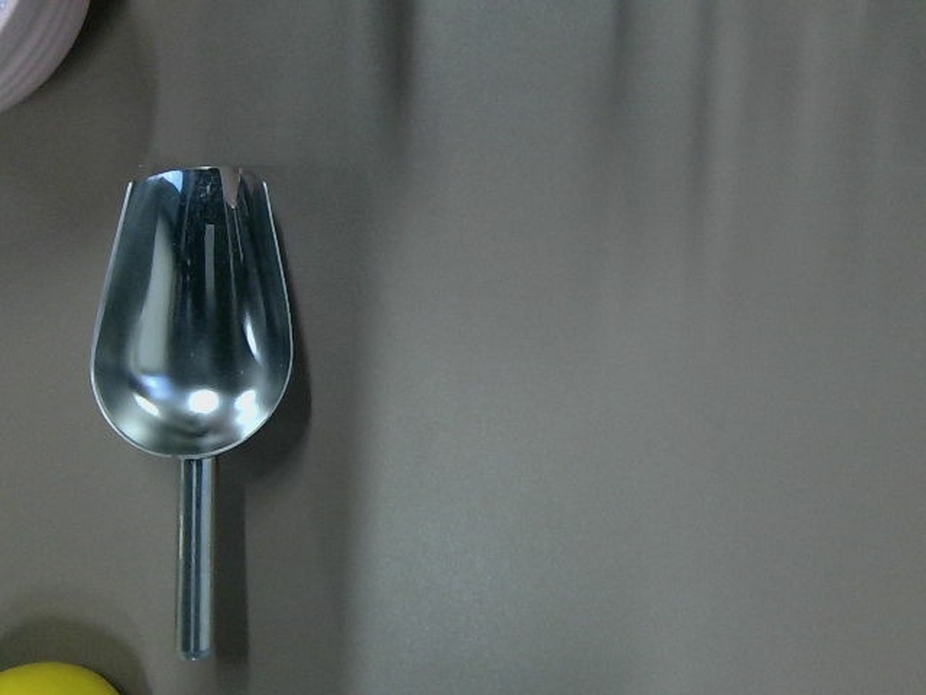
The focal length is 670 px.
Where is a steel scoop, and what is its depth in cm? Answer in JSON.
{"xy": [191, 362], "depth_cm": 33.5}
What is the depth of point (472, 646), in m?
0.374
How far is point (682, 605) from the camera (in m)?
0.371
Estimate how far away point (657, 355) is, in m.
0.359
